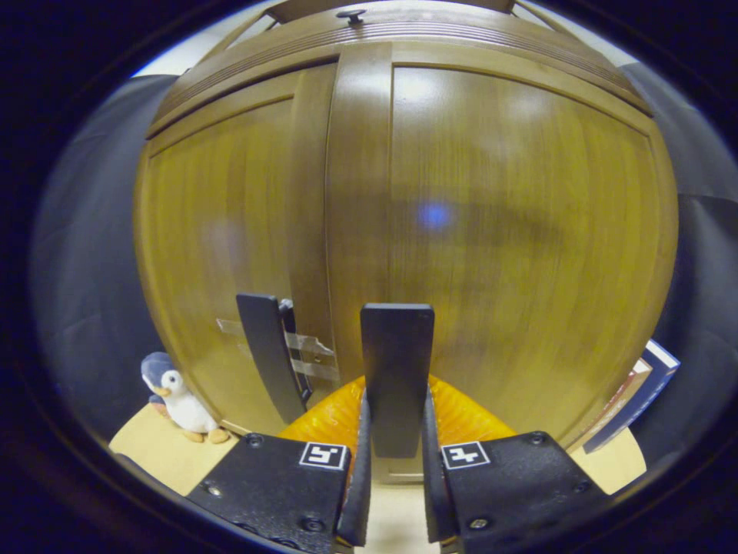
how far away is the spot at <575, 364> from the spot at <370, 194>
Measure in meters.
approx. 0.206 metres

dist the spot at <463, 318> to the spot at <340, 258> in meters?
approx. 0.086 metres

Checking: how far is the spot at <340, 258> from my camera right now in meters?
approx. 0.148 metres

